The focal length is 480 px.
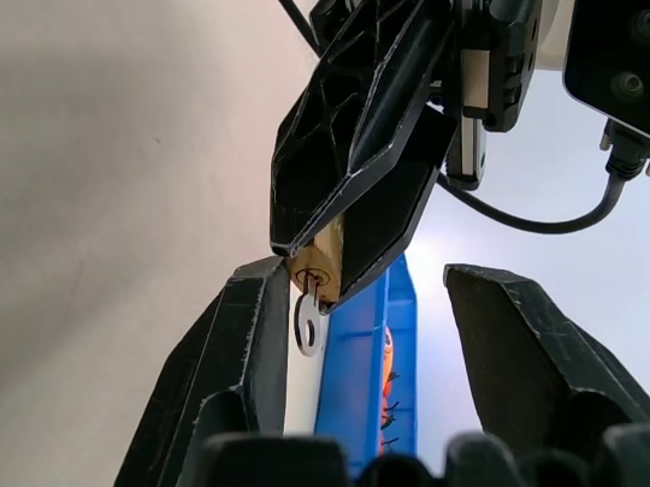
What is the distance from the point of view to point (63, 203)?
182mm

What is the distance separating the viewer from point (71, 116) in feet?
0.62

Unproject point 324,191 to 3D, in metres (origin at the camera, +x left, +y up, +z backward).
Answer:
(0.000, 0.010, -0.089)

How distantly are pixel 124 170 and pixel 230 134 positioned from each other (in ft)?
0.37

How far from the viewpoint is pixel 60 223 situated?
180mm

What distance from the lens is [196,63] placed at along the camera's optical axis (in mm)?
285

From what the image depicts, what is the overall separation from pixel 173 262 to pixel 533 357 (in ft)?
0.69

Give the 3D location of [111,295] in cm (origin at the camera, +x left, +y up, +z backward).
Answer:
(9.0, -2.2, -20.2)

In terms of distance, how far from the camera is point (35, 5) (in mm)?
178

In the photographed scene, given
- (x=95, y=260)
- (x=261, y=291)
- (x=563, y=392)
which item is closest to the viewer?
(x=563, y=392)

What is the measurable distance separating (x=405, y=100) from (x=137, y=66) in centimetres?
18.5

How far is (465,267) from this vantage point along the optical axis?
0.12 metres

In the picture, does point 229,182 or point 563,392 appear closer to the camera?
point 563,392

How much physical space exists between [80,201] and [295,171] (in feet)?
0.44

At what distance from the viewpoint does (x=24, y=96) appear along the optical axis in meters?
0.17

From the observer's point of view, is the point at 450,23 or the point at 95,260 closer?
the point at 450,23

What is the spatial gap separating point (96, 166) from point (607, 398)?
0.20m

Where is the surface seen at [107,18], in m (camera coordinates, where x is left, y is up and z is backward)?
(0.098, 0.102, -0.216)

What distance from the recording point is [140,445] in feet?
0.20

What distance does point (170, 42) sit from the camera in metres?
0.26

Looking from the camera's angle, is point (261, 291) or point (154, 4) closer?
point (261, 291)

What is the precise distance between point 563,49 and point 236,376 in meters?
0.14

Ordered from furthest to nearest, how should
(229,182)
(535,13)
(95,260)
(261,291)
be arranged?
(229,182) → (95,260) → (535,13) → (261,291)
